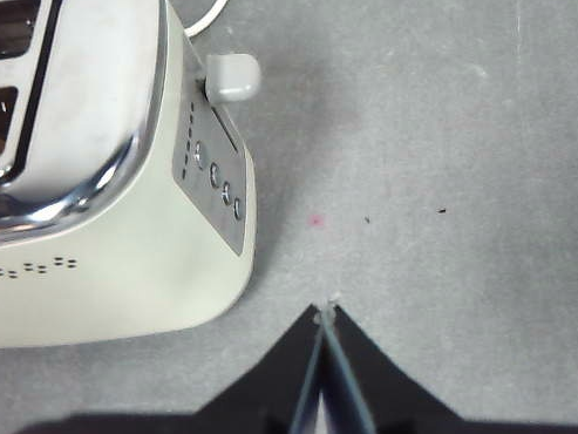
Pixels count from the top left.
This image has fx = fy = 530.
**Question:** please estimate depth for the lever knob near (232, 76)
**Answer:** Its depth is about 11 in.

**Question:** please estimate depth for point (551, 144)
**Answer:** Its depth is about 14 in.

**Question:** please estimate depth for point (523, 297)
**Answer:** Its depth is about 13 in.

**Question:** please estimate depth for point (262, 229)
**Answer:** Its depth is about 15 in.

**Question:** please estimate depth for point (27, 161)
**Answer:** Its depth is about 9 in.

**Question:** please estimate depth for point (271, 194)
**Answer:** Its depth is about 16 in.

